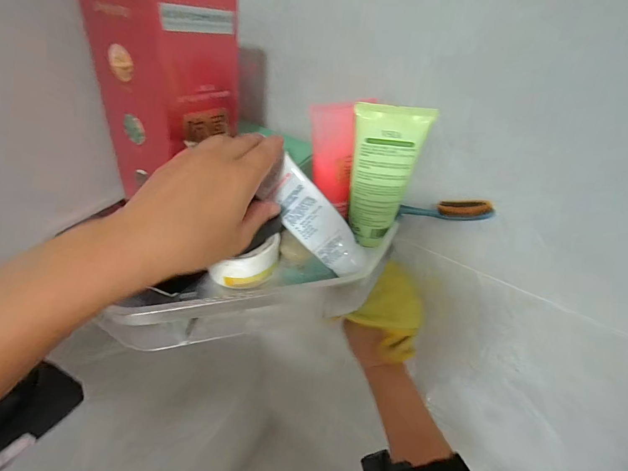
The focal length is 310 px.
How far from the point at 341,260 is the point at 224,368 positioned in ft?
1.993

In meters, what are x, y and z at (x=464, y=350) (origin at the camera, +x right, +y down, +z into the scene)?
(0.189, 0.145, 0.391)

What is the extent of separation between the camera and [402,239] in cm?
34.7

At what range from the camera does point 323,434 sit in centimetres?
121.1

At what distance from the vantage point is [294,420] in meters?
1.236

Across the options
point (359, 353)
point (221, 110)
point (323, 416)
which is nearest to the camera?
point (221, 110)

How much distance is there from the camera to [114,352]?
382 millimetres

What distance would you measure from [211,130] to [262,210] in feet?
0.267

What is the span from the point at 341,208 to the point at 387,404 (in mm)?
240

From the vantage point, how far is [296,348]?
132.4 centimetres

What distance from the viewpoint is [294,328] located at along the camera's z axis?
1.330 meters

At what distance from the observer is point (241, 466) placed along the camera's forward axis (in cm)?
113.0

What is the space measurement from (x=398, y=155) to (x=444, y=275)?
0.163 meters

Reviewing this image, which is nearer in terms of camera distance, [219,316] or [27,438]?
[27,438]

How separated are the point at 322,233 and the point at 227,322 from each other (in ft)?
0.365

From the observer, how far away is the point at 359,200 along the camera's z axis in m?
0.277

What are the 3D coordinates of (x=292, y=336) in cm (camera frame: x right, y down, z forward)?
(-9.0, 43.1, 133.0)

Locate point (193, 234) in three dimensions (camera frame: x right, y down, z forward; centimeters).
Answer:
(-6.7, 0.0, 17.3)

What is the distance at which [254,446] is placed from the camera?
1.154 m

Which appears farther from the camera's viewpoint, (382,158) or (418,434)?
(418,434)

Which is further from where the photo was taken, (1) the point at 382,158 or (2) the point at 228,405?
(2) the point at 228,405

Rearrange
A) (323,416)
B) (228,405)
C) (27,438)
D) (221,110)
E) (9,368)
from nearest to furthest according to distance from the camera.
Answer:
(9,368), (27,438), (221,110), (228,405), (323,416)

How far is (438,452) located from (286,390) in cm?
106.0
